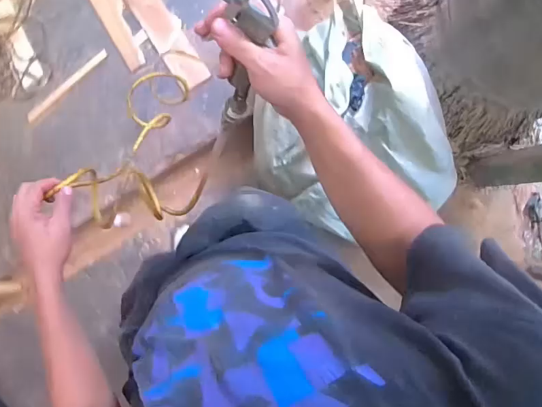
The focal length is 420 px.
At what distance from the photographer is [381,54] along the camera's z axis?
43.38 inches

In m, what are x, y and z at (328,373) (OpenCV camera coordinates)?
(0.038, 0.110, 0.253)

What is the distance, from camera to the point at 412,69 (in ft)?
3.574

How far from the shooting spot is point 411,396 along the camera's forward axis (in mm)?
211

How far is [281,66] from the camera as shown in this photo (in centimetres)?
35.0

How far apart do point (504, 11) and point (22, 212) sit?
1098mm

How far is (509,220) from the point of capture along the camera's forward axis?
5.210 feet

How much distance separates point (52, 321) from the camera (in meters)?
0.429

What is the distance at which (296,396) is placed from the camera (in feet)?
0.808

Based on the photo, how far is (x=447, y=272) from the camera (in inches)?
12.15

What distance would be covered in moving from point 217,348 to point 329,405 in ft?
0.438

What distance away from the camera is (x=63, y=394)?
0.412 meters

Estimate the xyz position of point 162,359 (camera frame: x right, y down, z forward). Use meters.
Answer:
(-0.100, 0.152, 0.373)

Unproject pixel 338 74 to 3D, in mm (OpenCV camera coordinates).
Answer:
(173, -321, 1014)
